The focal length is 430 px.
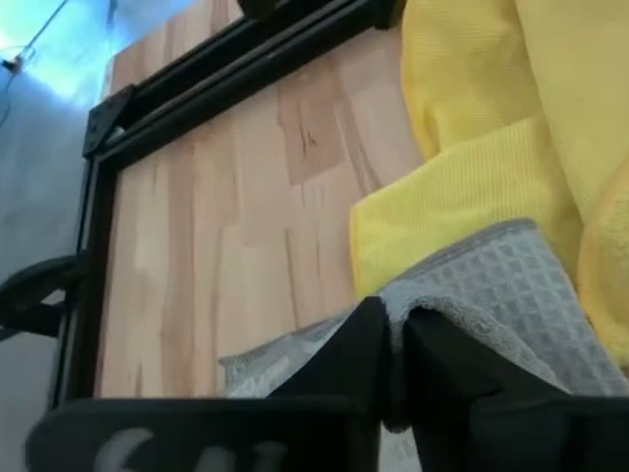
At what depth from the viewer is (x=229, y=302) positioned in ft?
0.932

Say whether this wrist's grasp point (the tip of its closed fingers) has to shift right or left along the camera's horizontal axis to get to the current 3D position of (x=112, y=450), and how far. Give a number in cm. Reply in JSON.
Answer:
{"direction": "left", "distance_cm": 3.6}

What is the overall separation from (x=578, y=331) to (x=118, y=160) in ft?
1.283

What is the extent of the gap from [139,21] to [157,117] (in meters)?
2.698

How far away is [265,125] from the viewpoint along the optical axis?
33.5 cm

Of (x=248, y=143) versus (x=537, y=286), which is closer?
(x=537, y=286)

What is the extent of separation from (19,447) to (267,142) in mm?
1919

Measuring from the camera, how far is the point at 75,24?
10.315 ft

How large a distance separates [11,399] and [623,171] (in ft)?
7.345

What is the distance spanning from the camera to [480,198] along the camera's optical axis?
0.211 metres

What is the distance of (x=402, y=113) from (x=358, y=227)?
8.5cm

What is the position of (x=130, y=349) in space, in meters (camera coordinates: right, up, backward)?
(-0.132, -0.082, -0.315)

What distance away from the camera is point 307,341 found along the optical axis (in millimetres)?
233

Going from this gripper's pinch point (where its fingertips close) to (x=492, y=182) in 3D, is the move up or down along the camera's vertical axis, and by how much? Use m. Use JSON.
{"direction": "up", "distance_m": 0.047}

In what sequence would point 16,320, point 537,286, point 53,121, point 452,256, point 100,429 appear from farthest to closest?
point 53,121 → point 16,320 → point 452,256 → point 537,286 → point 100,429

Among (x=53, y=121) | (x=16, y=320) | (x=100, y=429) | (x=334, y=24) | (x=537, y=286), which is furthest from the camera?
(x=53, y=121)

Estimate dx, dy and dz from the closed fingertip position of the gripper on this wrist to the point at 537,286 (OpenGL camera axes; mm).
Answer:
(71, 0, -56)

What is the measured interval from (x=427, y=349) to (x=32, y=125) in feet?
10.904

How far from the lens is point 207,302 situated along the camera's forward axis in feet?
0.964

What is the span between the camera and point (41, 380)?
1.752 meters

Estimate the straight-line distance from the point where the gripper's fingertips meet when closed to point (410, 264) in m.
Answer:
0.119

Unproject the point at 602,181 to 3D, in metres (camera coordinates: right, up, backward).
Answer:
(0.125, 0.024, -0.174)

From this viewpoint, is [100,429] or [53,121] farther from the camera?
[53,121]

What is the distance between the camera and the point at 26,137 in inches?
108.13

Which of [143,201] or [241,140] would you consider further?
[143,201]

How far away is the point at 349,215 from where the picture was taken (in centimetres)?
26.2

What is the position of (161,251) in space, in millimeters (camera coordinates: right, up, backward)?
(-118, -12, -340)
